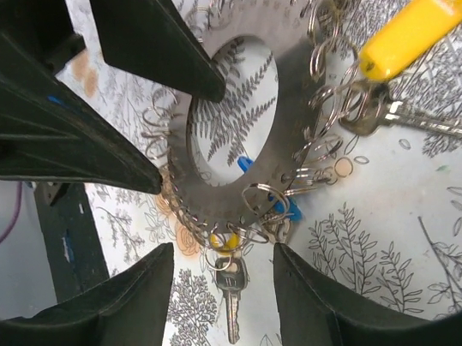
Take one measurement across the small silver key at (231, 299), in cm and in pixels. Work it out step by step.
Real size ≈ 5.1 cm
Edges: (231, 260), (231, 343)
Size in pixels = 343 − 260 = 83 px
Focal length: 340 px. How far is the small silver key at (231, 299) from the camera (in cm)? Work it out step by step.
Depth = focal length × real size ÷ size in pixels = 340 × 5.1 ÷ 83 = 20.9 cm
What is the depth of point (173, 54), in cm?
16.9
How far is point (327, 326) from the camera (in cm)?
6.9
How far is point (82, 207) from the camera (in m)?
0.36
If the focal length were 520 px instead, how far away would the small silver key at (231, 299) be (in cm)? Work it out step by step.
Depth = focal length × real size ÷ size in pixels = 520 × 5.1 ÷ 83 = 32.0 cm
